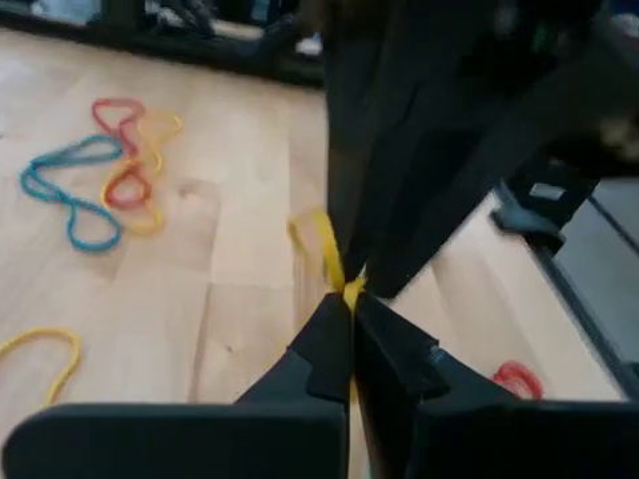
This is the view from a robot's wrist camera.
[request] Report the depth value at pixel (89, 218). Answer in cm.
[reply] approximately 24.5 cm
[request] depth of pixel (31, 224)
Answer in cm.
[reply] approximately 23.0 cm
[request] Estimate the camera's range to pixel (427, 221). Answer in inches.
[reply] approximately 4.2 in
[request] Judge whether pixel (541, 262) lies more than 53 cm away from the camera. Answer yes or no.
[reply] no
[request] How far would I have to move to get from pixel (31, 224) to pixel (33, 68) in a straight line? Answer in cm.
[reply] approximately 21.3 cm
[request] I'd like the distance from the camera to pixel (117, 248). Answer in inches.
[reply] approximately 9.2 in
